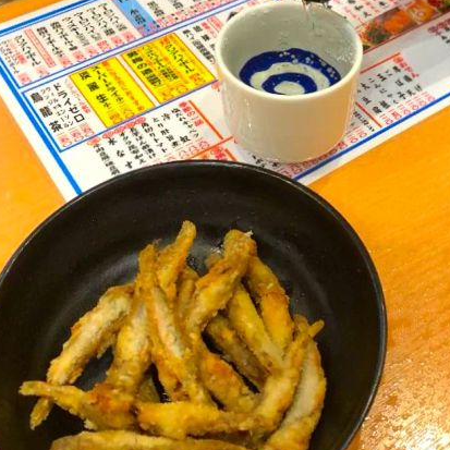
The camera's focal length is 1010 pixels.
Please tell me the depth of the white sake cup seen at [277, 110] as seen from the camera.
about 19.0 inches
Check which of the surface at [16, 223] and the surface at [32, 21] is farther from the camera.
the surface at [32, 21]
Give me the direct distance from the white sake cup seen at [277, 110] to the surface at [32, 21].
about 7.4 inches
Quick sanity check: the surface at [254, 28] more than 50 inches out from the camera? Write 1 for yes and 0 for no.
0
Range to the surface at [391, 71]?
about 22.7 inches
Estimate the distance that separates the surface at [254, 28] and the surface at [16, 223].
about 6.0 inches
